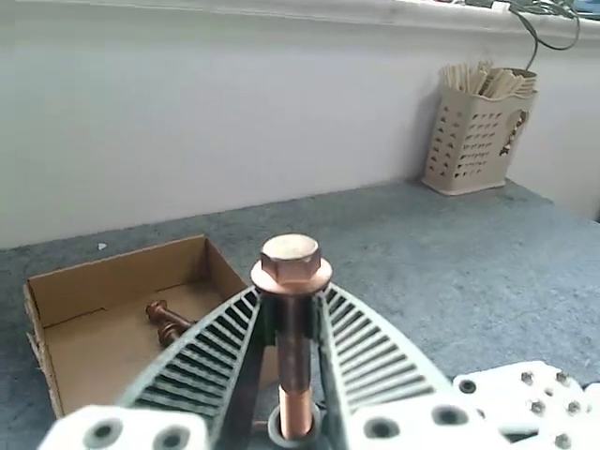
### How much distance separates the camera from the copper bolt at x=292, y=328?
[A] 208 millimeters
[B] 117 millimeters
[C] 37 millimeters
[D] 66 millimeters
[B] 117 millimeters

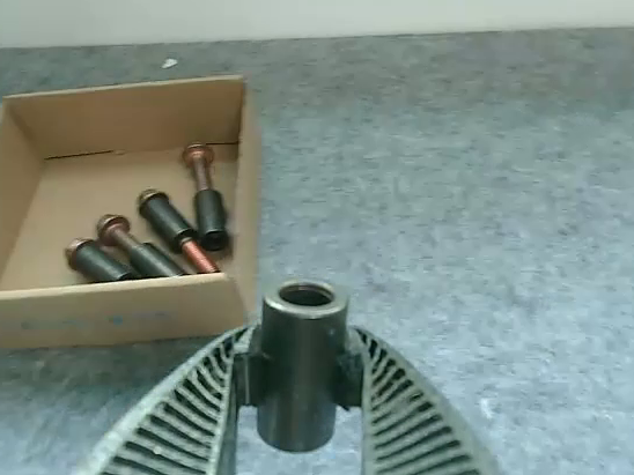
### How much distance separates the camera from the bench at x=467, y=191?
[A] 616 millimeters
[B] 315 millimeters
[B] 315 millimeters

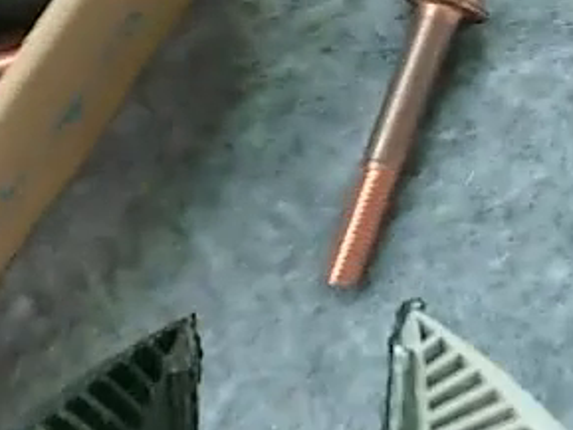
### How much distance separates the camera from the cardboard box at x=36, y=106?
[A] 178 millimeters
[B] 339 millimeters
[A] 178 millimeters

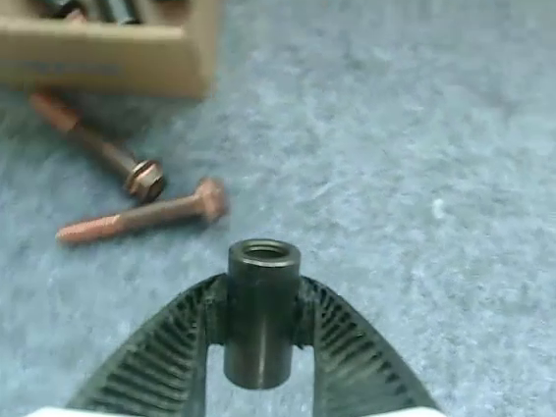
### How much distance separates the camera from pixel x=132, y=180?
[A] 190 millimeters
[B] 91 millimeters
[A] 190 millimeters

